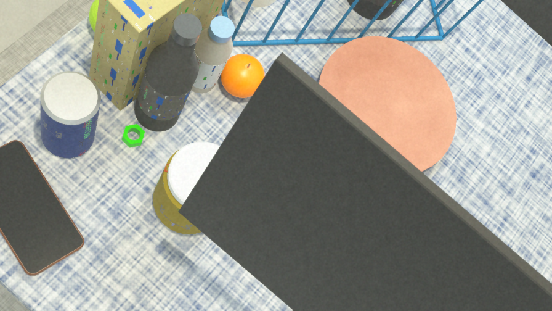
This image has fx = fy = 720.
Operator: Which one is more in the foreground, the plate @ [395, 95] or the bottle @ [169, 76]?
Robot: The bottle
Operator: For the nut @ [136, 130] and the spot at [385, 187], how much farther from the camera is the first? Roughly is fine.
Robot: 46 cm
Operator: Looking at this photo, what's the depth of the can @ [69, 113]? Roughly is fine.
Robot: 80 cm
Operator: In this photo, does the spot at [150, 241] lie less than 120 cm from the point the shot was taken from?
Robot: Yep
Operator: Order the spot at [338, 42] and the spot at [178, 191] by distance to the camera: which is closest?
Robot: The spot at [178, 191]
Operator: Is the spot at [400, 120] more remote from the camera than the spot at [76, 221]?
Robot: Yep
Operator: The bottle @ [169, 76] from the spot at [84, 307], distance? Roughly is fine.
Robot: 29 cm
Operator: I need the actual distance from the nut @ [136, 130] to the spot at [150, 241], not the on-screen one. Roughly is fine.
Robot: 15 cm
